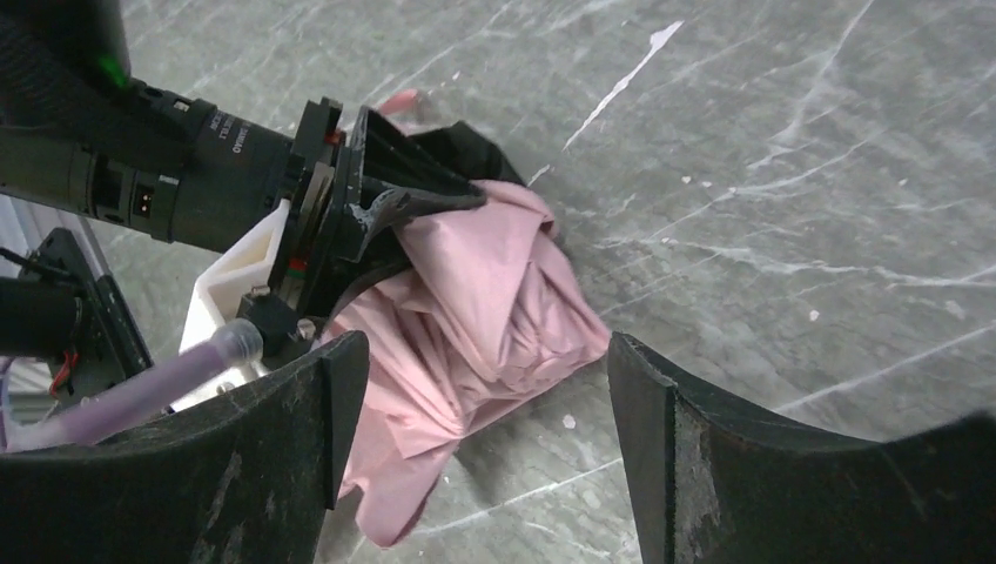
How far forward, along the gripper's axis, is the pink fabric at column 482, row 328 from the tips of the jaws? approximately 4.6 cm
